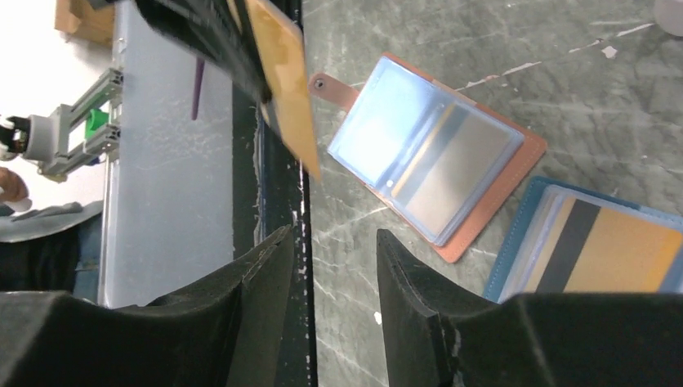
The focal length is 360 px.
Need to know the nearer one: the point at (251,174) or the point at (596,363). That's the point at (596,363).
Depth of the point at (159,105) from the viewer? I'd say 600 millimetres.
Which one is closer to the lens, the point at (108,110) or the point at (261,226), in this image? Pretty sure it's the point at (261,226).
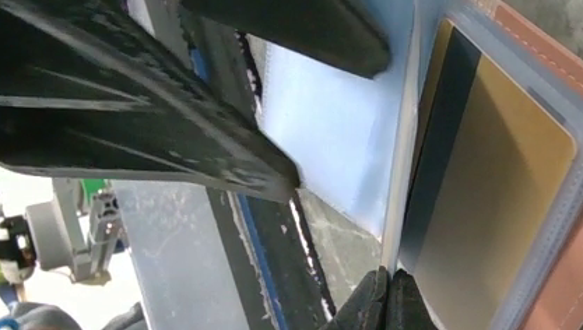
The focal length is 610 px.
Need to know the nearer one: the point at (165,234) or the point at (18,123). That's the point at (18,123).
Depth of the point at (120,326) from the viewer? I'd say 1153 millimetres.
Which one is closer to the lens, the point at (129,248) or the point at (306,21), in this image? Pretty sure it's the point at (306,21).
